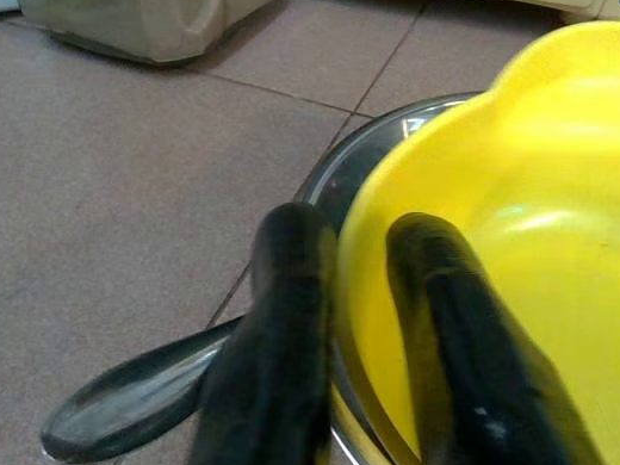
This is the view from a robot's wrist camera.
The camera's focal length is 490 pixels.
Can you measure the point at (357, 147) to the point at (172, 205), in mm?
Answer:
76 mm
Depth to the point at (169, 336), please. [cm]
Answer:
15.2 cm
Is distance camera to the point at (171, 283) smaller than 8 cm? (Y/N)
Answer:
N
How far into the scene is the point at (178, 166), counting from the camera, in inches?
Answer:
8.0 in
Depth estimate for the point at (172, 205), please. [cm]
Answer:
19.0 cm
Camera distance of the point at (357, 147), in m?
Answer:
0.167 m
